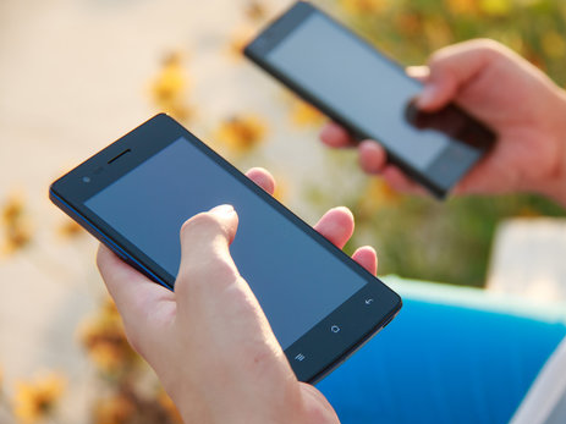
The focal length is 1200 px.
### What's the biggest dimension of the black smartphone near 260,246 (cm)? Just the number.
13.1

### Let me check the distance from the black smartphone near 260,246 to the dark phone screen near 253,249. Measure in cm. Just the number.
0.3

